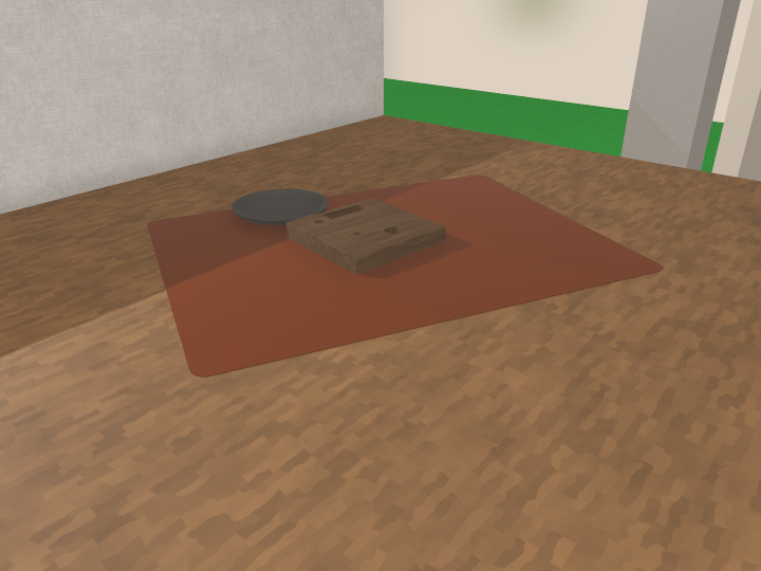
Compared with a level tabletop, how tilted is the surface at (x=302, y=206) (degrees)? 1
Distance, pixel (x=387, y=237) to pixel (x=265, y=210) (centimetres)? 24.1
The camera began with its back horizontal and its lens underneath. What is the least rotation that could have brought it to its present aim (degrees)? 63
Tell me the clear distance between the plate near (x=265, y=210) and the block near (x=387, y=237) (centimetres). 1.4
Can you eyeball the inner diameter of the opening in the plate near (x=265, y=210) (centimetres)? 14.1
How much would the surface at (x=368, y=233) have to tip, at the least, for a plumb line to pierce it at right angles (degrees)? 0
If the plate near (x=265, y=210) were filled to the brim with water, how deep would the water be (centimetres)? 1.3
